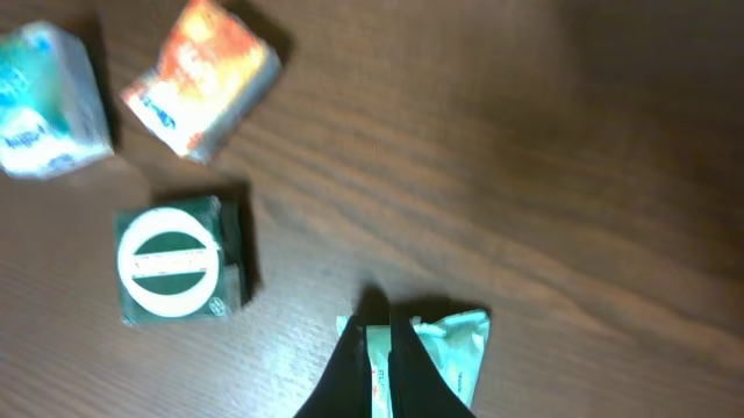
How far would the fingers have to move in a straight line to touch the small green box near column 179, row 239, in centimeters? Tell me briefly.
That's about 14.4 cm.

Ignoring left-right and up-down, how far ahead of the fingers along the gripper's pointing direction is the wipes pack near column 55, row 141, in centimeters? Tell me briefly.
It's 12.7 cm.

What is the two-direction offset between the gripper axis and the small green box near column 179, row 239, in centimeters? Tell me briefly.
You'd move 10.0 cm to the left and 2.7 cm down.

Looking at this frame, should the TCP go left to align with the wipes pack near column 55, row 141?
Yes

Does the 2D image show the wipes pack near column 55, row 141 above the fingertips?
Yes.

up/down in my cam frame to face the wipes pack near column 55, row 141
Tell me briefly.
That's a move up.

